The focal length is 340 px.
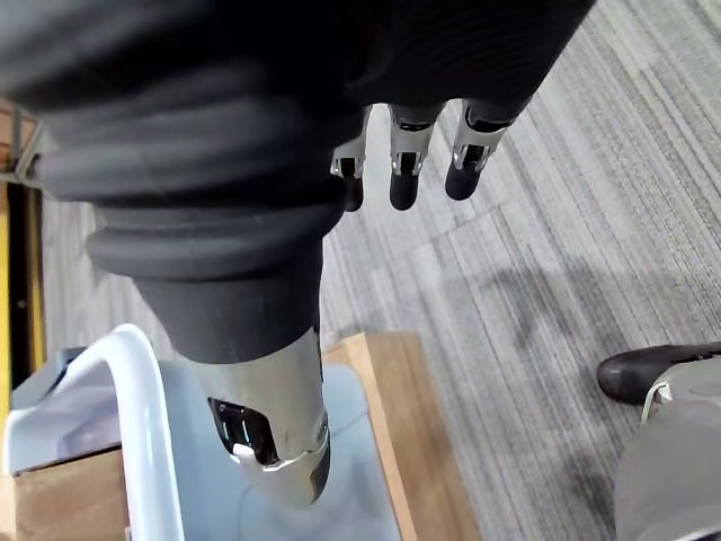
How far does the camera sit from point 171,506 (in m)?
0.232

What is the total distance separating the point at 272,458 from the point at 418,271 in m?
0.583

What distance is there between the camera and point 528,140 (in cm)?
55.1

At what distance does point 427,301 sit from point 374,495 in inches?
12.42

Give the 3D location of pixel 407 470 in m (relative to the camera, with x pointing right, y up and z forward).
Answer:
(0.080, -0.275, 0.501)

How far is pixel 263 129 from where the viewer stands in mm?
44

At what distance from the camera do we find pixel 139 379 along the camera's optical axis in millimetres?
252

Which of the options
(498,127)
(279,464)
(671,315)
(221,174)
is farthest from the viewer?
(671,315)

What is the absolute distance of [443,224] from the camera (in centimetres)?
61.2

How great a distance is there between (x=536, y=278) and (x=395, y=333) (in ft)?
0.821

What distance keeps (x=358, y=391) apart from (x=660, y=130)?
55.6 centimetres

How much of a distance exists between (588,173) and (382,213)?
0.341 meters

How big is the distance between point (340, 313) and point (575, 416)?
17.02 inches

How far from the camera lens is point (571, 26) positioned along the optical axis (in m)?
0.067

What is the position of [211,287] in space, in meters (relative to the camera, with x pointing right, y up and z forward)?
(-0.021, -0.001, 0.051)

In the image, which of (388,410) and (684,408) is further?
(388,410)

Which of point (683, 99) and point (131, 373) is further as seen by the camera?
point (683, 99)

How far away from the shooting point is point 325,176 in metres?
0.056

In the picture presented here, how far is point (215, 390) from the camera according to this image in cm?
5.9

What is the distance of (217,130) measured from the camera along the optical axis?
0.043m

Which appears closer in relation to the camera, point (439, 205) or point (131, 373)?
point (131, 373)

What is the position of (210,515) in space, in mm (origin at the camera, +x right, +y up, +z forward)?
(-108, -175, 256)

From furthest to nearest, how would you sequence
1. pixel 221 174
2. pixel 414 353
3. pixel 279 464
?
pixel 414 353 > pixel 279 464 > pixel 221 174
